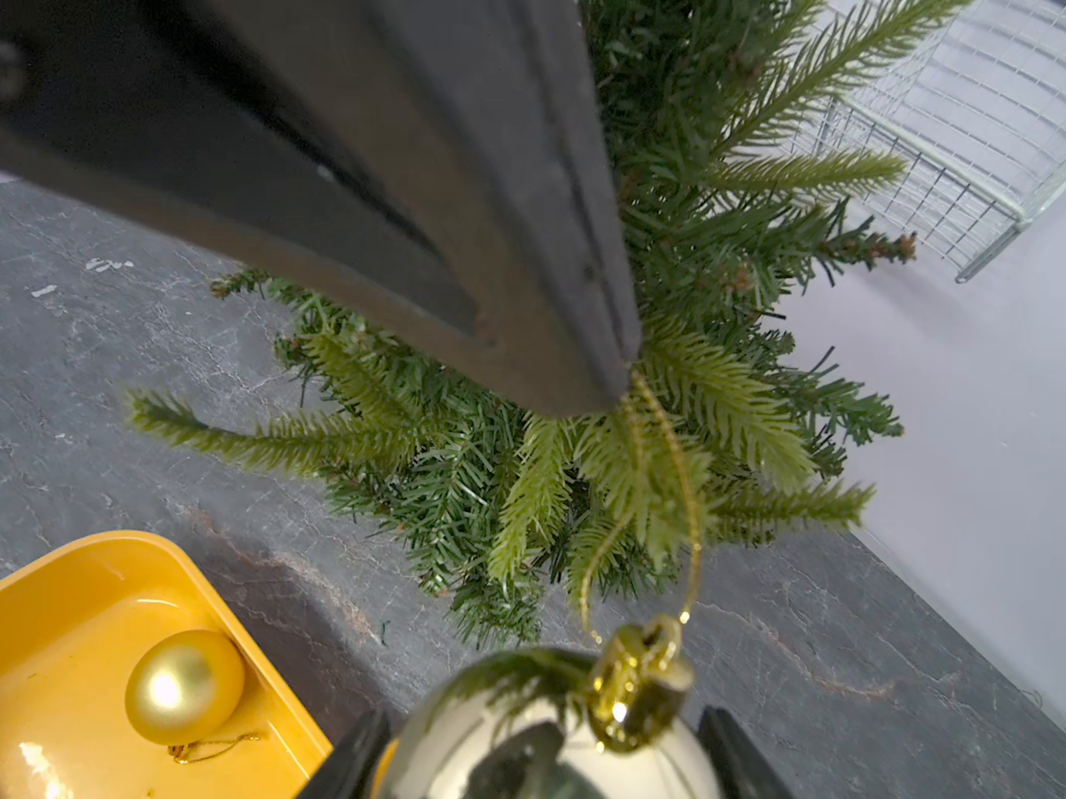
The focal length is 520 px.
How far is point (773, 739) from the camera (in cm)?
39.0
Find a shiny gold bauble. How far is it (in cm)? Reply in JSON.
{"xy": [184, 689], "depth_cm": 28.8}
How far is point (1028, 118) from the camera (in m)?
0.323
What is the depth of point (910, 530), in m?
0.471
